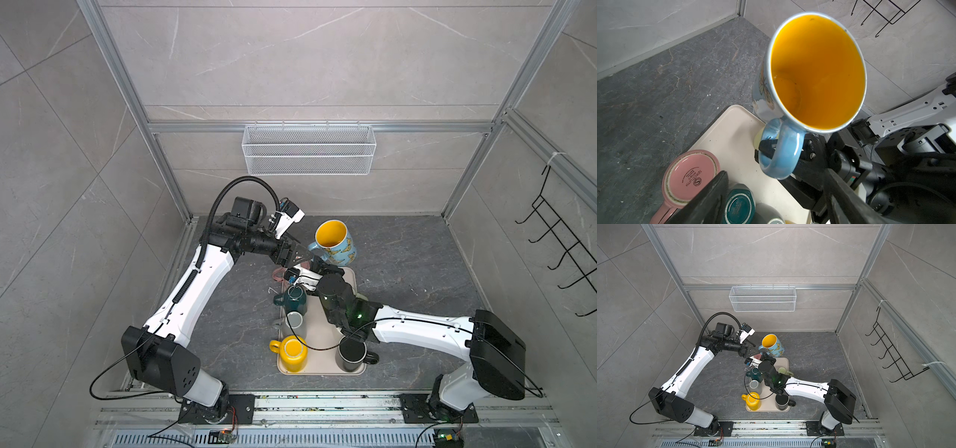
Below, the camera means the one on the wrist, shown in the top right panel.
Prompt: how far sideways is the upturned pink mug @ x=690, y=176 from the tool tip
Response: 14.8 centimetres to the left.

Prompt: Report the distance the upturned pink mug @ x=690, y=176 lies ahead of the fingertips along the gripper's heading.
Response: About 8.4 centimetres.

